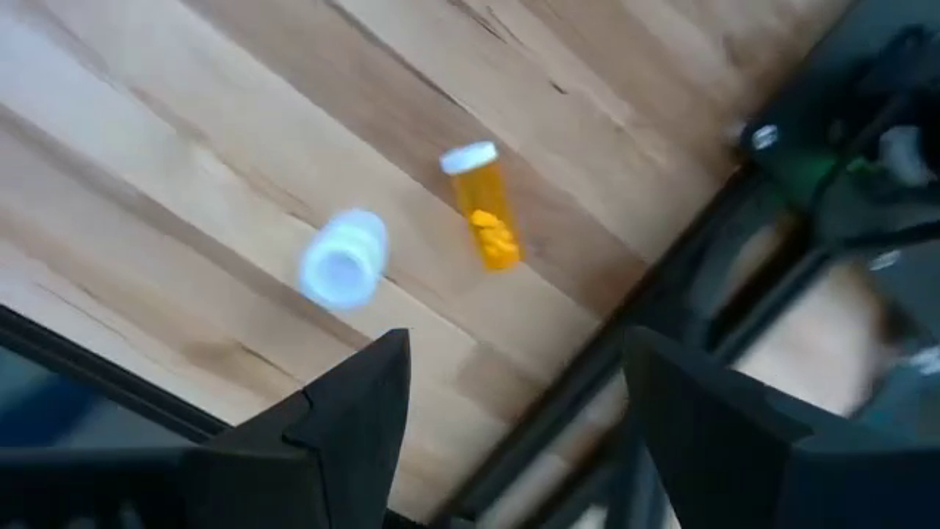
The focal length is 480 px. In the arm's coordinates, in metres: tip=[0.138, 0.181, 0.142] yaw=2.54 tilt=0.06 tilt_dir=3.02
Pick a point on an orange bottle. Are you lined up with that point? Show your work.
Orange bottle: pixel (467, 162)
Where the gripper would land: (485, 209)
Gap right in the image ≈ -0.010 m
Gap up in the image ≈ 0.025 m
Image right, in the arm's axes = (cos(yaw), sin(yaw)) = (cos(2.54), sin(2.54)) = (-0.824, 0.566)
Image up, in the arm's axes = (-sin(yaw), cos(yaw)) = (-0.566, -0.824)
Move = gap right · image right + gap up · image up = -0.010 · (-0.824, 0.566) + 0.025 · (-0.566, -0.824) = (-0.006, -0.026) m
Target = tip + move = (0.138, 0.181) + (-0.006, -0.026) = (0.132, 0.155) m
Distance to move = √((-0.006)² + (-0.026)²) = 0.027 m
Lined up (within 0.02 m)? 0.027 ≥ 0.02, so no
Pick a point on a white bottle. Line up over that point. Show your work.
White bottle: pixel (344, 259)
Where the gripper would land: (485, 209)
Gap right in the image ≈ -0.061 m
Gap up in the image ≈ -0.008 m
Image right, in the arm's axes = (cos(yaw), sin(yaw)) = (cos(2.54), sin(2.54)) = (-0.824, 0.566)
Image up, in the arm's axes = (-sin(yaw), cos(yaw)) = (-0.566, -0.824)
Move = gap right · image right + gap up · image up = -0.061 · (-0.824, 0.566) + (-0.008) · (-0.566, -0.824) = (0.055, -0.028) m
Target = tip + move = (0.138, 0.181) + (0.055, -0.028) = (0.193, 0.153) m
Distance to move = √(0.055² + (-0.028)²) = 0.062 m
Lined up before moving (within 0.02 m)? 0.062 ≥ 0.02, so no
